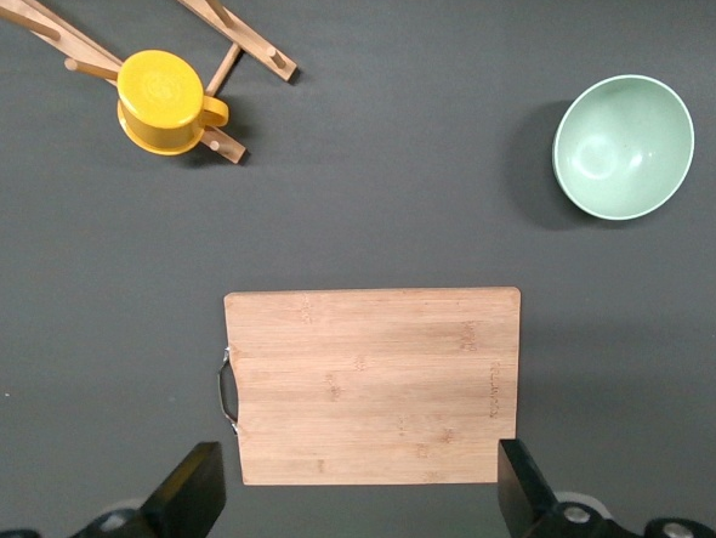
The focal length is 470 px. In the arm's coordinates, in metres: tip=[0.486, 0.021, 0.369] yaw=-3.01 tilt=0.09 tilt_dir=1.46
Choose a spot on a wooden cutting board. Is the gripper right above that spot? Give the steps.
Wooden cutting board: at (368, 385)
Where the gripper would land: (389, 291)
Error right in the image ≈ -0.028 m
Error up in the image ≈ -0.111 m
Image right, in the arm's axes = (cos(yaw), sin(yaw)) = (cos(-3.01), sin(-3.01)) = (-0.991, -0.131)
Image up, in the arm's axes = (-sin(yaw), cos(yaw)) = (0.131, -0.991)
Move = error right × image right + error up × image up = -0.028 × (-0.991, -0.131) + (-0.111) × (0.131, -0.991) = (0.013, 0.114) m
Goal = tip + move = (0.486, 0.021) + (0.013, 0.114) = (0.499, 0.135) m
Length of the move = √(0.013² + 0.114²) = 0.115 m
Lined up (within 0.02 m)? 0.115 ≥ 0.02, so no
